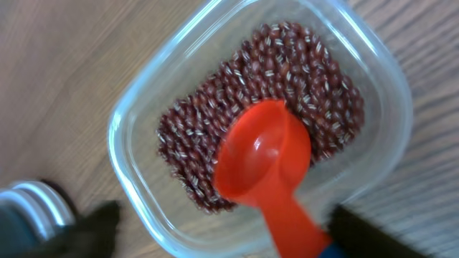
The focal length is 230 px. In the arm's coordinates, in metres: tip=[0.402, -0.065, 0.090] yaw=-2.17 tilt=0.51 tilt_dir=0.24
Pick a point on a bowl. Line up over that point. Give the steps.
Bowl: pixel (195, 235)
Where the gripper would land: (247, 191)
Gap right in the image ≈ -0.075 m
Gap up in the image ≈ -0.080 m
Image right, in the arm's axes = (cos(yaw), sin(yaw)) = (cos(-2.17), sin(-2.17)) = (-0.564, -0.826)
Image up, in the arm's axes = (-sin(yaw), cos(yaw)) = (0.826, -0.564)
Move = gap right · image right + gap up · image up = -0.075 · (-0.564, -0.826) + (-0.080) · (0.826, -0.564) = (-0.024, 0.107) m
New position = tip + move = (0.402, -0.065) + (-0.024, 0.107) = (0.378, 0.042) m
Length of the move = √((-0.024)² + 0.107²) = 0.110 m
Lined up to begin with (within 0.02 m)? 0.110 ≥ 0.02, so no
